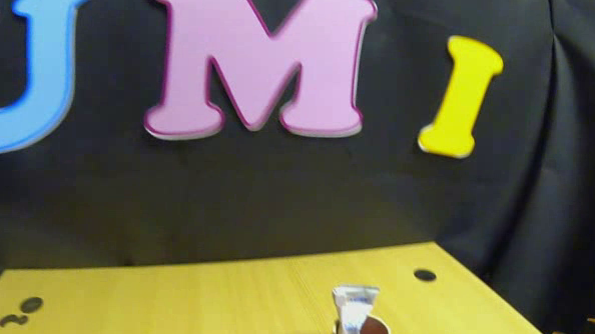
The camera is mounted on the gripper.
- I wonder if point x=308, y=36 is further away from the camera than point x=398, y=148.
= no
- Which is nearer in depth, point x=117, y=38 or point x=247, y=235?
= point x=117, y=38
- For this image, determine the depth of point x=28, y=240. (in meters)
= 0.444
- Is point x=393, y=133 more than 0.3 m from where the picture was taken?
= yes
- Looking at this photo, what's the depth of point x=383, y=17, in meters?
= 0.486
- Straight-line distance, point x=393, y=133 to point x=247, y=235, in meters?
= 0.353
